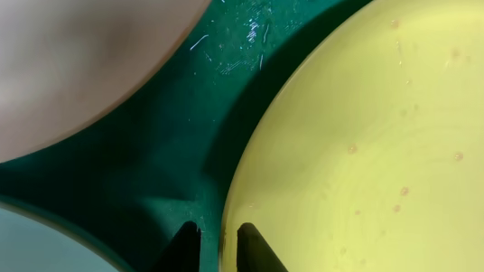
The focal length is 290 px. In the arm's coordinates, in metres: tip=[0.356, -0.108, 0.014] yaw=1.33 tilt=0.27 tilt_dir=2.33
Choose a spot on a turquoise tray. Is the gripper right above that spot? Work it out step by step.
Turquoise tray: pixel (181, 150)
Going straight down, the gripper lands at: (210, 210)
Error right in the image ≈ -0.011 m
Error up in the image ≈ 0.024 m
Image right, in the arm's axes = (cos(yaw), sin(yaw)) = (cos(1.33), sin(1.33)) = (0.238, 0.971)
Image up, in the arm's axes = (-sin(yaw), cos(yaw)) = (-0.971, 0.238)
Move = error right * image right + error up * image up = -0.011 * (0.238, 0.971) + 0.024 * (-0.971, 0.238) = (-0.026, -0.005) m
New position = tip + move = (0.356, -0.108) + (-0.026, -0.005) = (0.330, -0.113) m
Distance to move = sqrt((-0.026)^2 + (-0.005)^2) = 0.026 m
Lined up (within 0.02 m)? 0.026 >= 0.02, so no
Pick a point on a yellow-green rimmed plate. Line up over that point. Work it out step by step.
Yellow-green rimmed plate: pixel (380, 150)
Going straight down, the gripper lands at: (210, 210)
Error right in the image ≈ 0.068 m
Error up in the image ≈ 0.023 m
Image right, in the arm's axes = (cos(yaw), sin(yaw)) = (cos(1.33), sin(1.33)) = (0.238, 0.971)
Image up, in the arm's axes = (-sin(yaw), cos(yaw)) = (-0.971, 0.238)
Move = error right * image right + error up * image up = 0.068 * (0.238, 0.971) + 0.023 * (-0.971, 0.238) = (-0.006, 0.072) m
New position = tip + move = (0.356, -0.108) + (-0.006, 0.072) = (0.350, -0.036) m
Distance to move = sqrt((-0.006)^2 + 0.072^2) = 0.072 m
Already lined up (within 0.02 m)? 0.072 >= 0.02, so no
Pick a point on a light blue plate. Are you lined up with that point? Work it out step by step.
Light blue plate: pixel (1, 250)
Going straight down, the gripper lands at: (210, 210)
Error right in the image ≈ -0.072 m
Error up in the image ≈ -0.007 m
Image right, in the arm's axes = (cos(yaw), sin(yaw)) = (cos(1.33), sin(1.33)) = (0.238, 0.971)
Image up, in the arm's axes = (-sin(yaw), cos(yaw)) = (-0.971, 0.238)
Move = error right * image right + error up * image up = -0.072 * (0.238, 0.971) + (-0.007) * (-0.971, 0.238) = (-0.010, -0.072) m
New position = tip + move = (0.356, -0.108) + (-0.010, -0.072) = (0.346, -0.180) m
Distance to move = sqrt((-0.010)^2 + (-0.072)^2) = 0.073 m
Lined up (within 0.02 m)? 0.073 >= 0.02, so no
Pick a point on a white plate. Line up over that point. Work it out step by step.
White plate: pixel (46, 51)
Going straight down, the gripper lands at: (210, 210)
Error right in the image ≈ -0.051 m
Error up in the image ≈ 0.058 m
Image right, in the arm's axes = (cos(yaw), sin(yaw)) = (cos(1.33), sin(1.33)) = (0.238, 0.971)
Image up, in the arm's axes = (-sin(yaw), cos(yaw)) = (-0.971, 0.238)
Move = error right * image right + error up * image up = -0.051 * (0.238, 0.971) + 0.058 * (-0.971, 0.238) = (-0.068, -0.036) m
New position = tip + move = (0.356, -0.108) + (-0.068, -0.036) = (0.288, -0.144) m
Distance to move = sqrt((-0.068)^2 + (-0.036)^2) = 0.077 m
Already lined up (within 0.02 m)? 0.077 >= 0.02, so no
